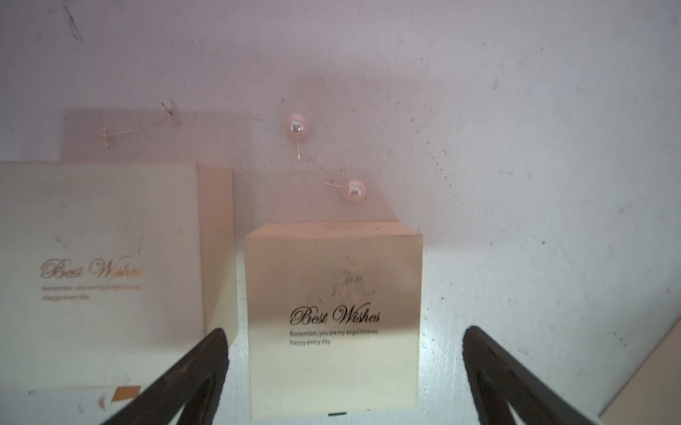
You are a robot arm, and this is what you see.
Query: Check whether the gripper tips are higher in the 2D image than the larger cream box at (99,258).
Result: no
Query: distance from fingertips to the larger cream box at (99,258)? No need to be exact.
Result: 11 cm
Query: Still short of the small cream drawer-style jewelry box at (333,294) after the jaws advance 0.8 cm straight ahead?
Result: yes
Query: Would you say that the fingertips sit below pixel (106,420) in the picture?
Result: no
